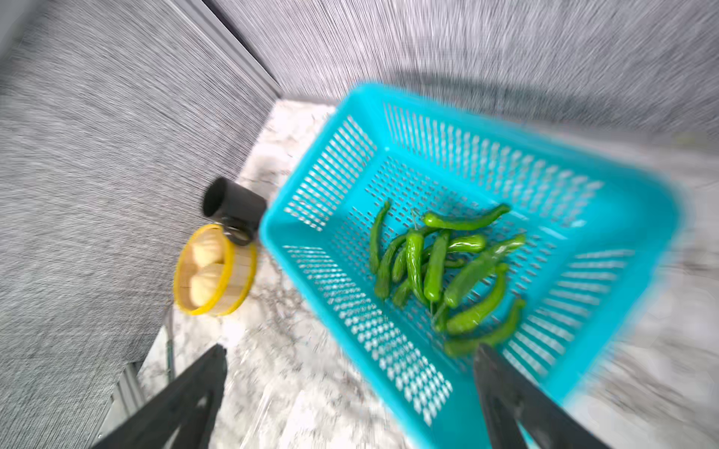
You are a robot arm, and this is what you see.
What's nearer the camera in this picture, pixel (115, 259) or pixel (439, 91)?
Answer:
pixel (439, 91)
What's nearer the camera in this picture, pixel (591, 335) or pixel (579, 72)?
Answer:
pixel (591, 335)
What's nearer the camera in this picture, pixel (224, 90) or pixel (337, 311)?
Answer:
pixel (337, 311)
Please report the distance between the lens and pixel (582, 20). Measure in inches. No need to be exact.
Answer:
9
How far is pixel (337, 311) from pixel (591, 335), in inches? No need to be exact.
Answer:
8
